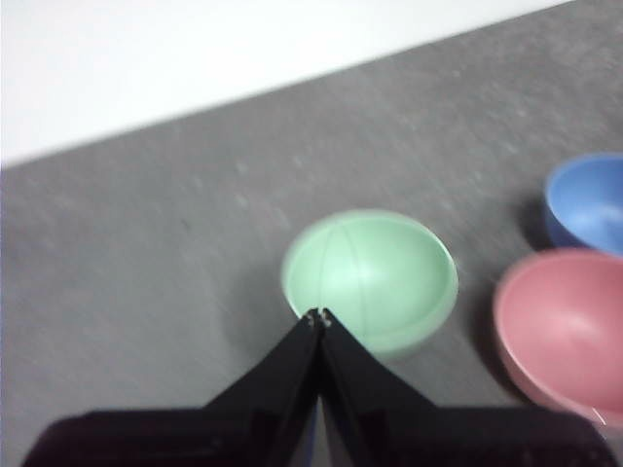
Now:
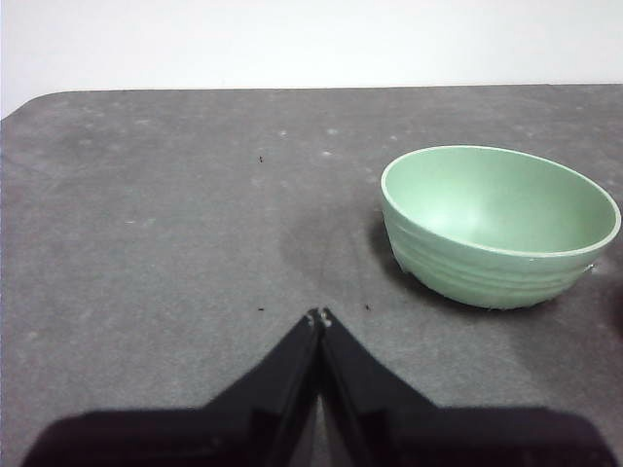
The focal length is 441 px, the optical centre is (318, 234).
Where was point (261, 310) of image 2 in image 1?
hidden
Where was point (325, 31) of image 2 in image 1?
[210, 52]
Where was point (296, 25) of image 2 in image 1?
[180, 54]
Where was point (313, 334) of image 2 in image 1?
on the gripper
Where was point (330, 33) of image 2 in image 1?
[215, 52]
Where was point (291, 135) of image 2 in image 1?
[207, 184]
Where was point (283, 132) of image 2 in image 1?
[199, 182]
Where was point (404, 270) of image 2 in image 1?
hidden
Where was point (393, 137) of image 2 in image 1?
[298, 162]
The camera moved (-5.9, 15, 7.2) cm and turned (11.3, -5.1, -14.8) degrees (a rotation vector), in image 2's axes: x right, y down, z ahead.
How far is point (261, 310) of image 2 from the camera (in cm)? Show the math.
In image 1: hidden, so can't triangulate
Depth ≈ 30.3 cm
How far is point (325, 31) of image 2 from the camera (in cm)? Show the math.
In image 1: (210, 52)
Lens distortion: small
Corrected for the turn = (210, 52) rotated by (-11.3, 5.1, 14.8) degrees = (291, 133)
Shift in y = 133 - 31 = 102 px
Pixels from centre = 133 - 234 = -101 px
Depth = (focal length * move down - pixels from centre * move ahead) / shift = (441 * 15 - (-101) * 7.2) / 102 = (6615 - (-727.2)) / 102 = 7342.2 / 102 = 72.0 cm
